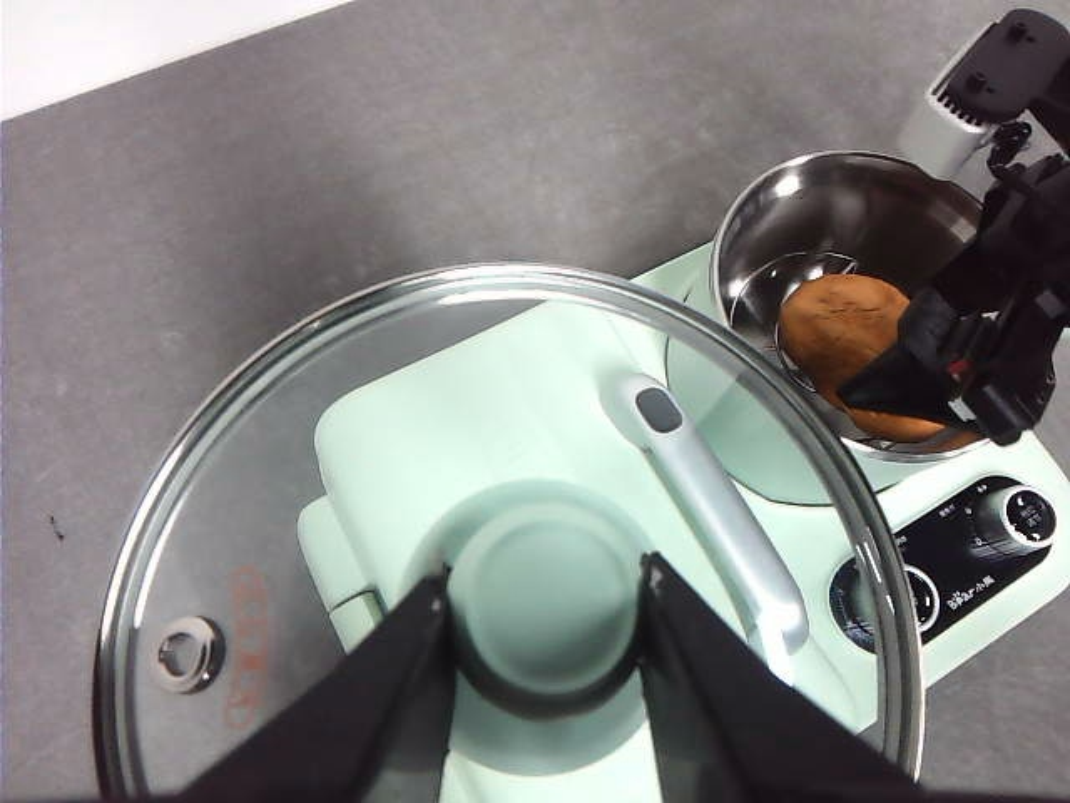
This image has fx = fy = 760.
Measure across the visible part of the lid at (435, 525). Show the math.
Real size ≈ 15.0 cm
Edges: (127, 535), (879, 512)
Size in pixels = √((879 − 127)² + (535 − 512)²) = 752 px
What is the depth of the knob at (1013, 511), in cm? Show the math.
Real size ≈ 3.5 cm
Edges: (1013, 485), (1013, 554)
Size in pixels = 554 − 485 = 69 px
Distance from the camera = focal length × real size ÷ size in pixels = 760 × 3.5 ÷ 69 = 38.6 cm
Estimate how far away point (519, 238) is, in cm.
50.4
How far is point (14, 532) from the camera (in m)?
0.41
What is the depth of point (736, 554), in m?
0.32
